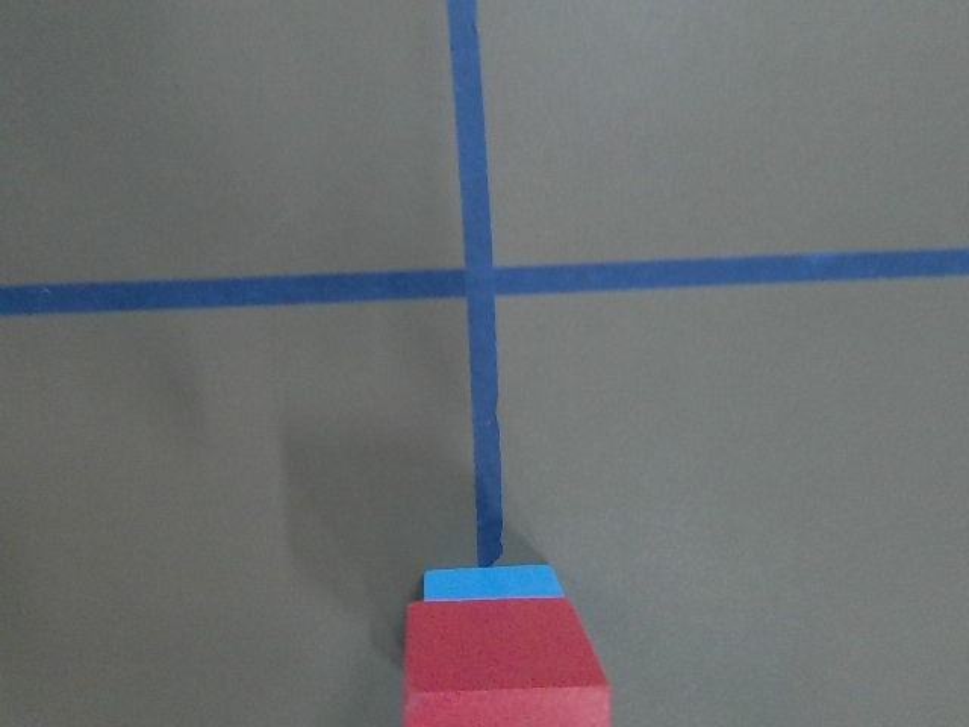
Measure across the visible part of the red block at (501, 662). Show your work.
True size ≈ 5.0 cm
Edges: (406, 662), (598, 662)
Size in the image = 598 - 406 = 192 px
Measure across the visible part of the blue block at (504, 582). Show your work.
True size ≈ 4.8 cm
Edges: (424, 585), (557, 581)
Size in the image = sqrt((557 - 424)^2 + (585 - 581)^2) = 133 px
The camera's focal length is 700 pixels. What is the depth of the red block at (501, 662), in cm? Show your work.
Depth = focal length * true size / size in the image = 700 * 5.0 / 192 = 18.2 cm
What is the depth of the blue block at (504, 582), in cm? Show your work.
Depth = focal length * true size / size in the image = 700 * 4.8 / 133 = 25.3 cm
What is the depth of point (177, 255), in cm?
24.4
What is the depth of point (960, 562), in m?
0.28
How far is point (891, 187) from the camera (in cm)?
26.1
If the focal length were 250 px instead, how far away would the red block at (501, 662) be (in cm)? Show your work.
Depth = focal length * true size / size in the image = 250 * 5.0 / 192 = 6.5 cm
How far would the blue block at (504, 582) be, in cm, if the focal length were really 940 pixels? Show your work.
Depth = focal length * true size / size in the image = 940 * 4.8 / 133 = 33.9 cm
